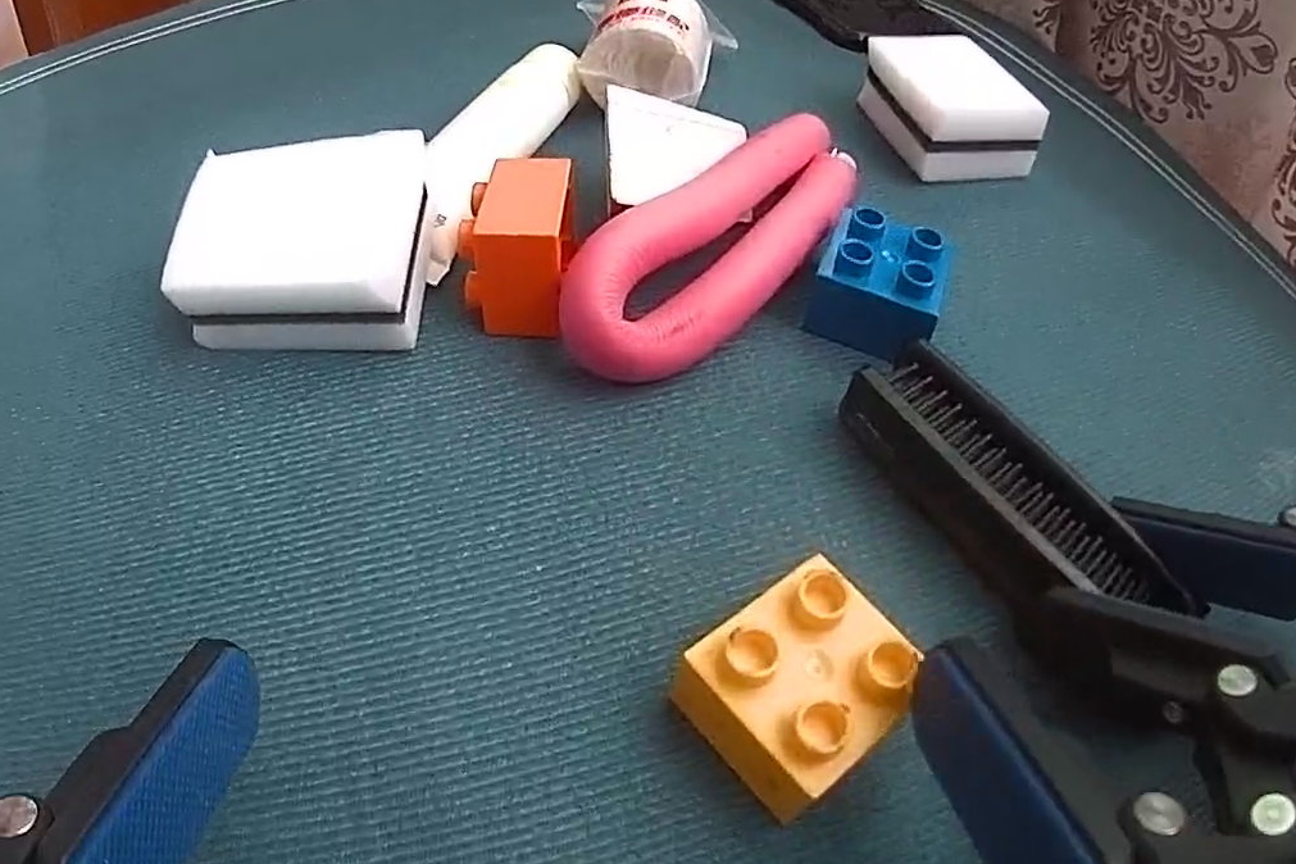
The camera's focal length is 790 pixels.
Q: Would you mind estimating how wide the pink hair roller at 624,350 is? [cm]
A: I'd say 3.5 centimetres.
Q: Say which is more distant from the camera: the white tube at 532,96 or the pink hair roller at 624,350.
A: The white tube is further away.
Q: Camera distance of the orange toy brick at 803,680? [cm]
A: Maybe 11.4 centimetres.
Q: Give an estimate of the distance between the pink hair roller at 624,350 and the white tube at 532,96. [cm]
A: Straight line: 10.6 centimetres.
